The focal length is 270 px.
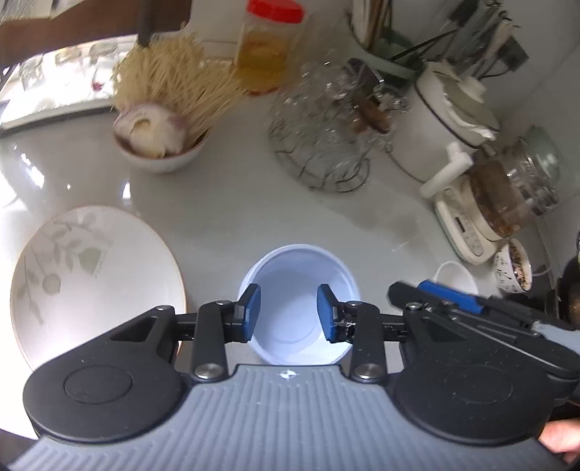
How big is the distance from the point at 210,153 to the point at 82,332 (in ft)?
0.896

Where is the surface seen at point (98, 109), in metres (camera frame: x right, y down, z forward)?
(-0.293, -0.182, 0.310)

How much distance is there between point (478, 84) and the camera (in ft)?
1.118

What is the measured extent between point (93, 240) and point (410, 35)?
0.664 m

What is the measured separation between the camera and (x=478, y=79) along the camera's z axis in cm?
57.2

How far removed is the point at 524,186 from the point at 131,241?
570 millimetres

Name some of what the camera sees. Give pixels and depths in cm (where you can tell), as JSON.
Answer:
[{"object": "leaf-patterned plate", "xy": [94, 283], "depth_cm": 21.7}, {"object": "worktop", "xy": [225, 203], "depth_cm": 32.5}, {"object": "pale blue bowl", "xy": [295, 308]}]

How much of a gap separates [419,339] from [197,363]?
64 millimetres

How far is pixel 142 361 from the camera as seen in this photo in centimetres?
5.8

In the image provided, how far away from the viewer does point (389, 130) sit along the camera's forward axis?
29.1 cm

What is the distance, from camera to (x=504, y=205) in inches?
15.24

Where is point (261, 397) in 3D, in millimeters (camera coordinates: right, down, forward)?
(-7, 37, 52)

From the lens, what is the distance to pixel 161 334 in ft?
0.244

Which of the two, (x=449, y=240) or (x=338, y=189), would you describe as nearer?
(x=338, y=189)

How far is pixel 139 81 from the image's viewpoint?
23.7 cm

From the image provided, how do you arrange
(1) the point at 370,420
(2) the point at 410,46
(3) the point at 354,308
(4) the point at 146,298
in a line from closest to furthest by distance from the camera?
1. (1) the point at 370,420
2. (3) the point at 354,308
3. (4) the point at 146,298
4. (2) the point at 410,46

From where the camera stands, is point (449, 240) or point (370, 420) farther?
point (449, 240)

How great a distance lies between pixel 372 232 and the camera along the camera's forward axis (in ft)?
1.265
